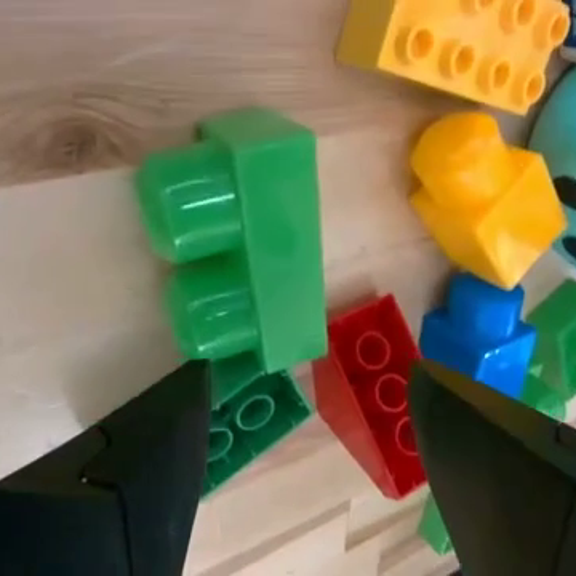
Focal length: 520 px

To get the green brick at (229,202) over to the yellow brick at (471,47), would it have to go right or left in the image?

right

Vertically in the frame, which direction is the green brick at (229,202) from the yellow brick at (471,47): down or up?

down

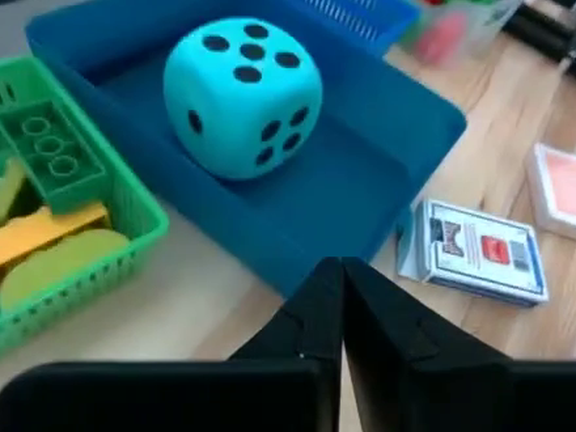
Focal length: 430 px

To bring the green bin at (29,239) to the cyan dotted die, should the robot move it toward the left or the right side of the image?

right

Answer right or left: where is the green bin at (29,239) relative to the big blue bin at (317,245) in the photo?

left

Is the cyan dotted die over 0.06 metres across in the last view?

yep

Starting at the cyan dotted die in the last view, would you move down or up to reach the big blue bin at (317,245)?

down

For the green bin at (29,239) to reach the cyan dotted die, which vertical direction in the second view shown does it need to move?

up

